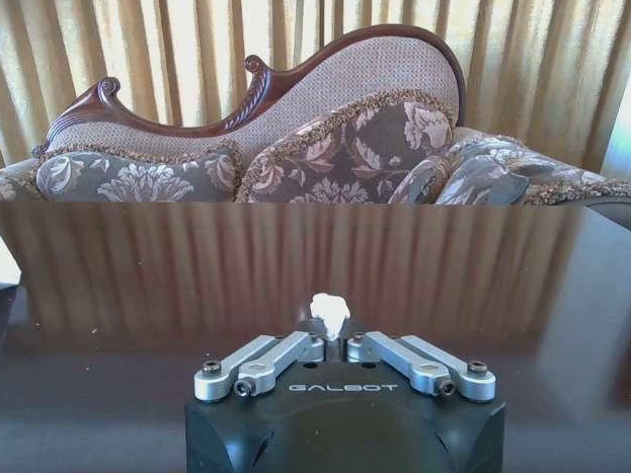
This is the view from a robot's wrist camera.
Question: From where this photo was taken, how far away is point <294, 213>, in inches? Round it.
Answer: approximately 17 in

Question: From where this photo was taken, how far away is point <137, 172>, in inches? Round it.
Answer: approximately 54 in

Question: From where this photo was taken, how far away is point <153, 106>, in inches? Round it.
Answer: approximately 81 in

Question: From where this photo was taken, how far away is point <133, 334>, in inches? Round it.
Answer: approximately 9 in

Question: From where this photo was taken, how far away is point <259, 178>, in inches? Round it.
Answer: approximately 52 in

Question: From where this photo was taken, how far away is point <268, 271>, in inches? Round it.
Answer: approximately 12 in

